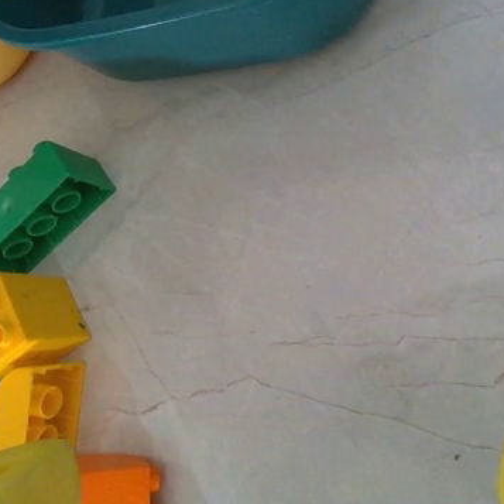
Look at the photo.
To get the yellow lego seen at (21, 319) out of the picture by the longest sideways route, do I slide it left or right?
Right.
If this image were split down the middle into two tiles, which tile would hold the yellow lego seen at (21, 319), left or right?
Left.
